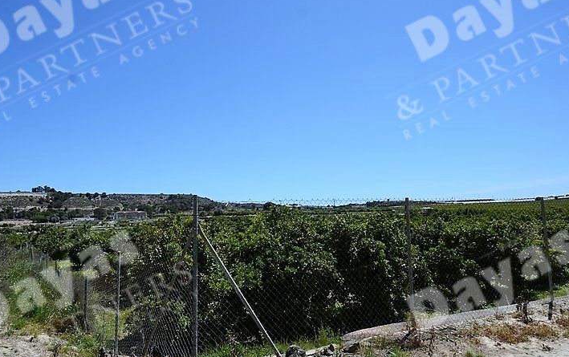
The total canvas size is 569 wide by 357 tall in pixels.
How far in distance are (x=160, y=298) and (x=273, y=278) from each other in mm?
1967

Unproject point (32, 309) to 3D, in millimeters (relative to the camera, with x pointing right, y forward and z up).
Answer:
(-5945, 9869, -3091)

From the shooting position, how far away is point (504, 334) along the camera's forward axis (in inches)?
243

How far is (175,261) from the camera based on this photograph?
7.46 m

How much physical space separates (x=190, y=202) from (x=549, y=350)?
16.5ft

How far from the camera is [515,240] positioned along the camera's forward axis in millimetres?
11102

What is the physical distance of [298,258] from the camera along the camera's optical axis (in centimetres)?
777

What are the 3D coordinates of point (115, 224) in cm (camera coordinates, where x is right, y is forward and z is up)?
(-543, 1344, -147)

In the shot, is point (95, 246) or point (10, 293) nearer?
point (10, 293)

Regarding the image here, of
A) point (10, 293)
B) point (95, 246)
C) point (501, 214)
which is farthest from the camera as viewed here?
point (501, 214)

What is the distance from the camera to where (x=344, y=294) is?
7995mm

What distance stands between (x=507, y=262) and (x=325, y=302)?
18.3 feet

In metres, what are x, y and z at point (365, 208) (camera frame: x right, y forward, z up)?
(1.51, 8.20, -0.58)

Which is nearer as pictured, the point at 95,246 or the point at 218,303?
the point at 218,303

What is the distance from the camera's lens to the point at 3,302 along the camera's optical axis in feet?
27.5

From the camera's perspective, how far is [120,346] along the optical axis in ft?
26.3

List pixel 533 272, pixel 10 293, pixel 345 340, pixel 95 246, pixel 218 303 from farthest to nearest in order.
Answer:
pixel 95 246 > pixel 533 272 > pixel 10 293 > pixel 218 303 > pixel 345 340

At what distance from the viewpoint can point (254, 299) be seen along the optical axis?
296 inches

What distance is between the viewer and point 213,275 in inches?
287

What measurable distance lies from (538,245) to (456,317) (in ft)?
18.8

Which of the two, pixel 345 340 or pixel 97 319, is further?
pixel 97 319

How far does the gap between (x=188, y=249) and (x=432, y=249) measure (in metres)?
5.53

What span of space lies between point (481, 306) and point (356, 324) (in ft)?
11.1
